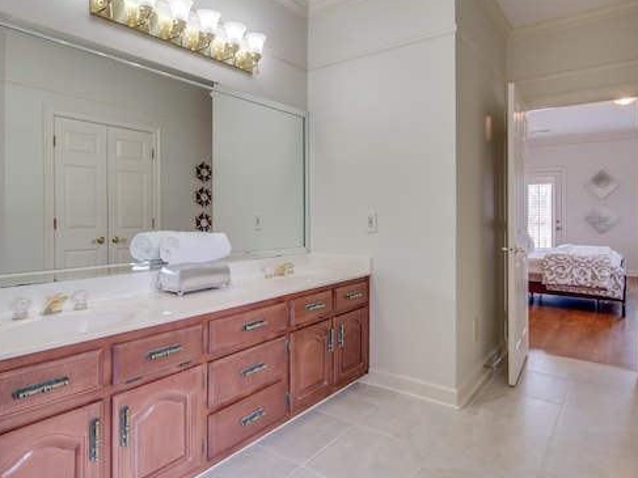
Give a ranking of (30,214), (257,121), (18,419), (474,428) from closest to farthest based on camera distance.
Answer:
(18,419) → (30,214) → (474,428) → (257,121)

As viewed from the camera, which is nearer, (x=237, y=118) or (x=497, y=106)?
(x=237, y=118)

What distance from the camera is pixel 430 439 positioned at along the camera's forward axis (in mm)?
2104

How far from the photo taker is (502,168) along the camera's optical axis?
3295 millimetres

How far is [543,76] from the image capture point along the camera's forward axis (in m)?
3.10

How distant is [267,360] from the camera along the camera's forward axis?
6.84 ft

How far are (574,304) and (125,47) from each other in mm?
5427

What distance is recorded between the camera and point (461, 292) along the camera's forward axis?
249cm

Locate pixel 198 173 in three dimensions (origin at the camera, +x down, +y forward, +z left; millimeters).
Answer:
(-377, 2341, 681)

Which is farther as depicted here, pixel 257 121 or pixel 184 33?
pixel 257 121

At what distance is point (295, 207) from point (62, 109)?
1.53 metres

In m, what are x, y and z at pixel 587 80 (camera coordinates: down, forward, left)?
(-1.22, 2.92, -2.07)

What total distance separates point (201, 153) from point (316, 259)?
1.12m

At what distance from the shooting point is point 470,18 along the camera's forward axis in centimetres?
253

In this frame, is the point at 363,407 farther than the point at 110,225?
Yes

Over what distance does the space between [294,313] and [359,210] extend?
0.92 meters

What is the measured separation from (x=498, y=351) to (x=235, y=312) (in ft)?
7.66

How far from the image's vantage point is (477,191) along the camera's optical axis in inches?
107

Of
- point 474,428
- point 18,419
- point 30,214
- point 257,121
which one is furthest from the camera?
point 257,121

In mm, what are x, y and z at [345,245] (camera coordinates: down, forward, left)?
(44, 2877, -193)

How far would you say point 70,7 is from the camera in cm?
182

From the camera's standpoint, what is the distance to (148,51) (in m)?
2.09

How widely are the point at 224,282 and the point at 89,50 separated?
126 cm
